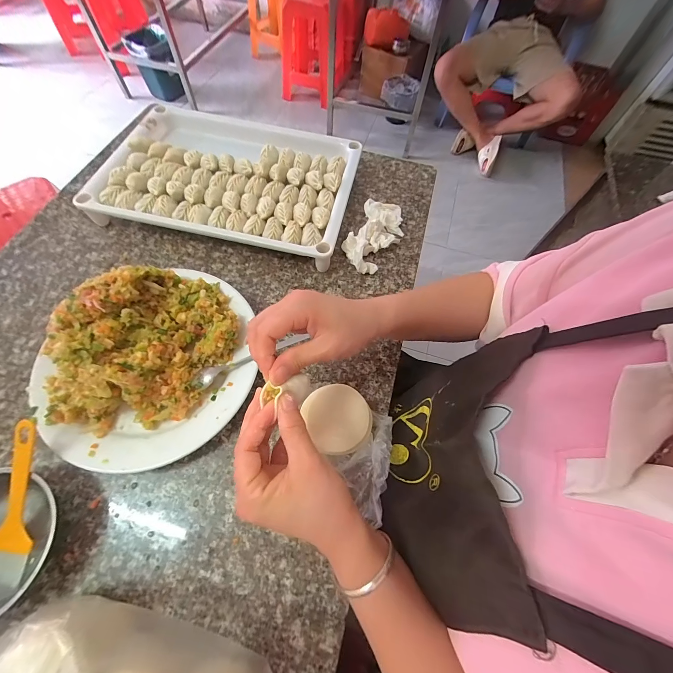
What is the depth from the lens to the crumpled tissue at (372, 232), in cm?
45.6
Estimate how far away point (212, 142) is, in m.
0.453
